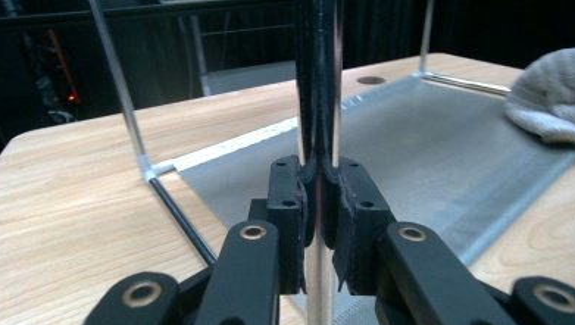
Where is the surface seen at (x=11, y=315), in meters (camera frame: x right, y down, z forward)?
(-0.171, 0.094, 0.193)

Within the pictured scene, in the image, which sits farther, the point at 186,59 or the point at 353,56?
the point at 353,56

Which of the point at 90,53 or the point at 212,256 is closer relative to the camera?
the point at 212,256

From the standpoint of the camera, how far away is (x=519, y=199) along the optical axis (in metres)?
0.263

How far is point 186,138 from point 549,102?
43.0cm

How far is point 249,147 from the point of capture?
0.367m

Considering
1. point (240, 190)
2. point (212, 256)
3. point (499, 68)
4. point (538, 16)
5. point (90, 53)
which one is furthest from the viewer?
point (90, 53)

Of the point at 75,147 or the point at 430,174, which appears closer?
the point at 430,174

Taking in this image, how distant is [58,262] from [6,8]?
179.9 centimetres

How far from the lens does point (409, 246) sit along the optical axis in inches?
2.62

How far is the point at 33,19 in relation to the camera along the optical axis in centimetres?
91.7

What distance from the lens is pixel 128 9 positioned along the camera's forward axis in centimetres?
104.1

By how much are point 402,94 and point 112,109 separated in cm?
145.1

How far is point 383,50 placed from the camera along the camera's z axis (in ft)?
7.565

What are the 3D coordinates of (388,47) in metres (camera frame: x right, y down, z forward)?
(0.735, -0.832, 2.317)

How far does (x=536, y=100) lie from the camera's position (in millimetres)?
377

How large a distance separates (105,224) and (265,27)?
5.727 feet

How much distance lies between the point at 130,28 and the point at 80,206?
129.2 centimetres

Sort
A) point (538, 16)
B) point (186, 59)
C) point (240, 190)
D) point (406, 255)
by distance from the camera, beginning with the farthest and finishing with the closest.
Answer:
1. point (186, 59)
2. point (538, 16)
3. point (240, 190)
4. point (406, 255)

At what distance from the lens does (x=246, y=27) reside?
1772mm

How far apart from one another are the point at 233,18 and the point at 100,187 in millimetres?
1632

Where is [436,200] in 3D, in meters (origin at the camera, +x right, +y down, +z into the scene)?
(0.124, 0.032, 0.267)

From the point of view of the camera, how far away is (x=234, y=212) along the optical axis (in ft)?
0.879
